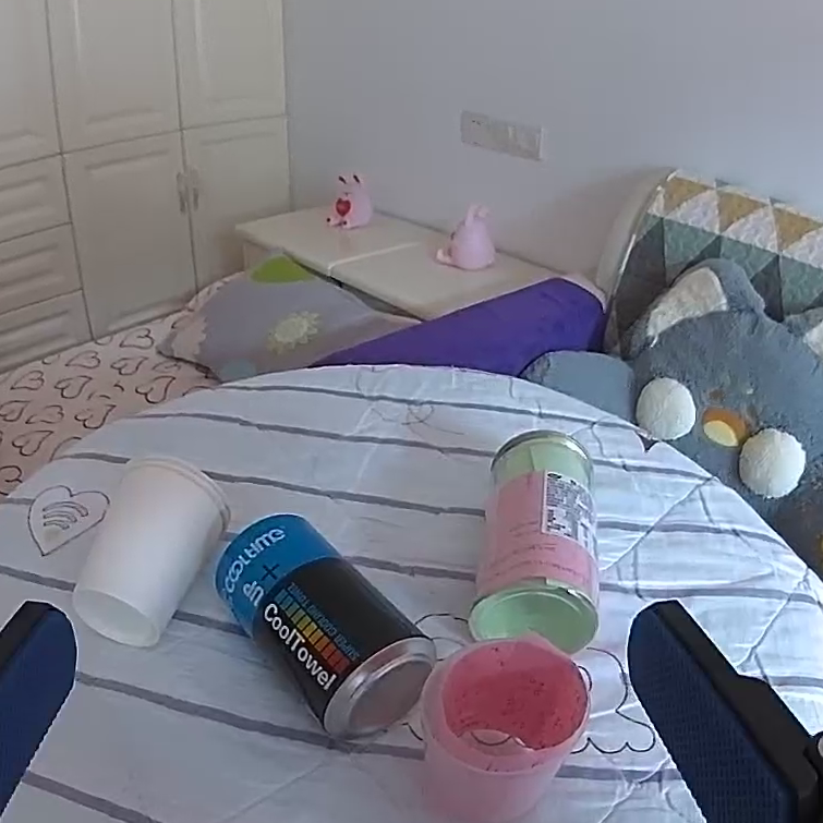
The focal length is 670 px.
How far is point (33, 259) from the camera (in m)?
1.856
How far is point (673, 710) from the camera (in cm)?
8.8
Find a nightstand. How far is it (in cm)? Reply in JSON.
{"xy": [385, 252], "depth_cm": 164.8}
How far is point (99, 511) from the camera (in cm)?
44.3
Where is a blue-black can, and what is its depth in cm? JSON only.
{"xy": [323, 624], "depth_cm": 29.6}
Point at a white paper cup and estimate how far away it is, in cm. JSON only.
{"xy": [143, 547], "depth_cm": 34.5}
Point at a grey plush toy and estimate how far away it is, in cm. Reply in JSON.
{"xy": [765, 414], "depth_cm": 79.2}
